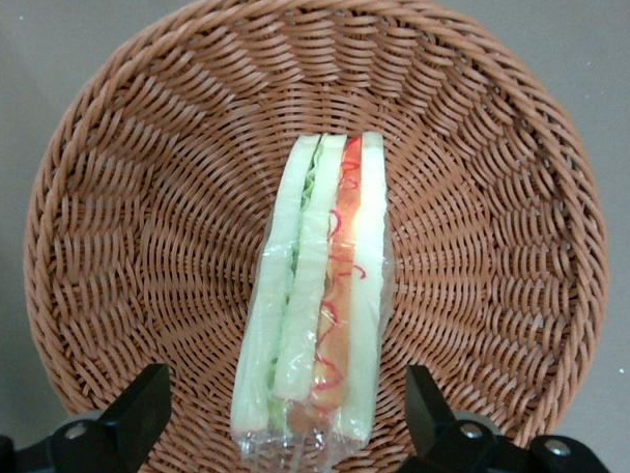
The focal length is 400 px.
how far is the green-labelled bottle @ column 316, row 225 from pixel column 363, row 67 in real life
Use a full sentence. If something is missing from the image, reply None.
None

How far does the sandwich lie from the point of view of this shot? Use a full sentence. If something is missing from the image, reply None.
The distance from the camera to the sandwich is 152mm.

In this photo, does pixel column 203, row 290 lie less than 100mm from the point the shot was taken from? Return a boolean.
false

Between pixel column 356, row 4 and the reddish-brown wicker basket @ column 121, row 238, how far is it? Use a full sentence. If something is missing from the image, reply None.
The 3D distance between the reddish-brown wicker basket @ column 121, row 238 and pixel column 356, row 4 comes to 180mm.

